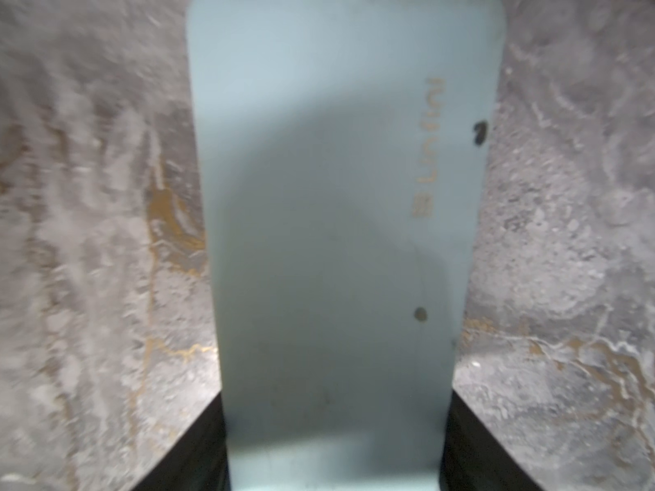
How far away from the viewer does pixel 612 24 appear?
0.078 meters

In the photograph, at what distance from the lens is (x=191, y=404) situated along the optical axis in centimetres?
11.6

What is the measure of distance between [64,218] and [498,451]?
0.146 metres

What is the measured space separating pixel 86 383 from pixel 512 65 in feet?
0.620

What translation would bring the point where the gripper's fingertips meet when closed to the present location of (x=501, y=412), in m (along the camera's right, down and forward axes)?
(0.068, 0.016, 0.017)

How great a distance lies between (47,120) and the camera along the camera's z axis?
0.300 ft

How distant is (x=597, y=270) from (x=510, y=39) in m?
0.082

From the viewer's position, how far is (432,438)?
0.228 ft

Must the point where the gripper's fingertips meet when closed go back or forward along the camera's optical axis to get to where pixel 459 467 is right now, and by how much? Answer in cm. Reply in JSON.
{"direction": "back", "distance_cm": 2.8}

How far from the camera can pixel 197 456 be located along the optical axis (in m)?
0.066

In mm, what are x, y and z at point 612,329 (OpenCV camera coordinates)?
(111, 30, 102)

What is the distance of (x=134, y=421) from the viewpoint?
0.391ft

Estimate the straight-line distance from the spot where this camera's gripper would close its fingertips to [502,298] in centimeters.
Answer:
6.9

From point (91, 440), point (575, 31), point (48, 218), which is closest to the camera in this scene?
point (575, 31)

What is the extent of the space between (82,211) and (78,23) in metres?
0.054

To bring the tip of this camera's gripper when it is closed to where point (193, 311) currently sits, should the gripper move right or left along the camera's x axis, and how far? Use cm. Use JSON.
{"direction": "left", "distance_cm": 5.5}

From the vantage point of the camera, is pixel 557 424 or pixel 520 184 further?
pixel 557 424

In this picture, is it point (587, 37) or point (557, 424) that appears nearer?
point (587, 37)

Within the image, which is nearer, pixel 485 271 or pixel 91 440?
pixel 485 271

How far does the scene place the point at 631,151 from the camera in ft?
0.284

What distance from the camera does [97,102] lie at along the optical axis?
90mm

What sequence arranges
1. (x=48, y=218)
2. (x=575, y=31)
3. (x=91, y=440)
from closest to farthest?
(x=575, y=31)
(x=48, y=218)
(x=91, y=440)

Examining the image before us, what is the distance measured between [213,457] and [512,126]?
12.3 centimetres

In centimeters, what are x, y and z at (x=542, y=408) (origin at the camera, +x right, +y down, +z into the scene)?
(9.0, 6.3, 11.2)

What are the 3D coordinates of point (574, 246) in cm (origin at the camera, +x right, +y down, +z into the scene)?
(8.9, 0.0, 9.5)

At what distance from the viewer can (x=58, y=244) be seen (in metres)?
0.101
